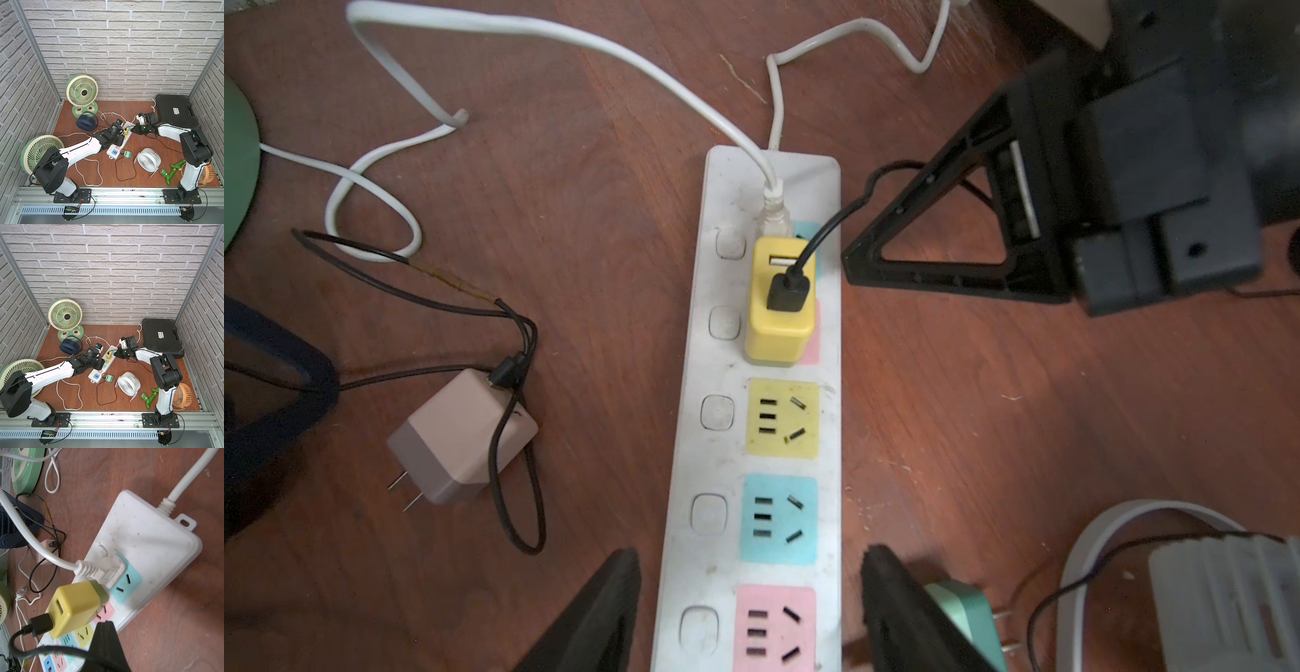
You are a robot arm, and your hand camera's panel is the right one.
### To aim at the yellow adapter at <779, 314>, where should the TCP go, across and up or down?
0.009 m right, 0.025 m up

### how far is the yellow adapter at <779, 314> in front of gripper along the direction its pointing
0.081 m

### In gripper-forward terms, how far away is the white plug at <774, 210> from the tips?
0.117 m

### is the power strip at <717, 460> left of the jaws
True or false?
true

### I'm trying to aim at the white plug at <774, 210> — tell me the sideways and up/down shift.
0.008 m right, 0.059 m up

